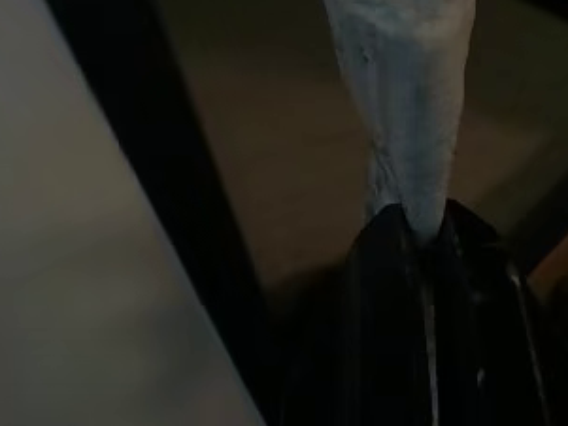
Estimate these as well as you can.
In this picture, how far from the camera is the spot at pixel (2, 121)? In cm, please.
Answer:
30.8
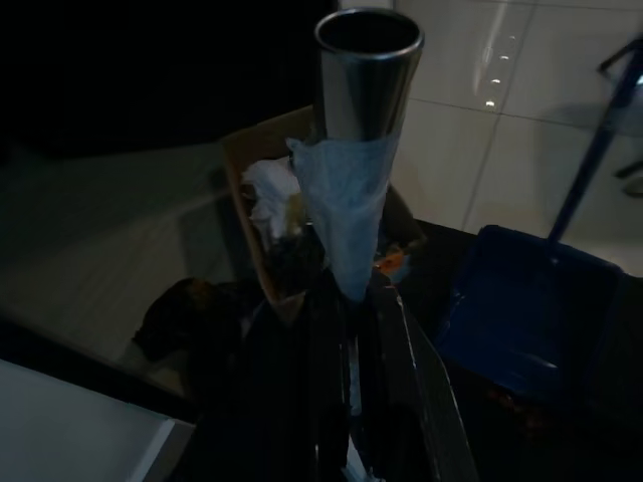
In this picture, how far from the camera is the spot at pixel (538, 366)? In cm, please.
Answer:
63.7
